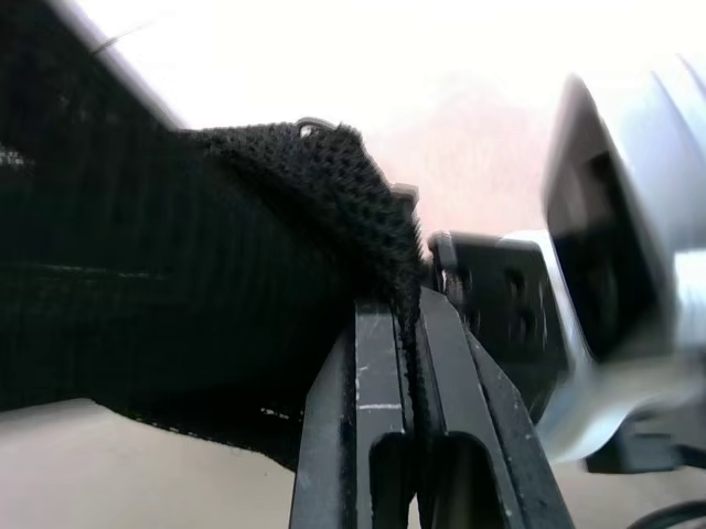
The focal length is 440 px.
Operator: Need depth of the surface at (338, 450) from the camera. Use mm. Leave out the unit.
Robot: 56
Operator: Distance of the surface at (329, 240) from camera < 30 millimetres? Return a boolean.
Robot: False
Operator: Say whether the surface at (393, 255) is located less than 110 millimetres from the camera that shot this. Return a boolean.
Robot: True
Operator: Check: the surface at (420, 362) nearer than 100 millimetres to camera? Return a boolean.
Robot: True
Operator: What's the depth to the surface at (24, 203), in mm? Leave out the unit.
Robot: 61
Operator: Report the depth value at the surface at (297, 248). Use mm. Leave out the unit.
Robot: 79
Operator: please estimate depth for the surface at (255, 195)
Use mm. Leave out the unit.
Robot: 78
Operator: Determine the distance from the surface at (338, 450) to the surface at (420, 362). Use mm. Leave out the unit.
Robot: 19
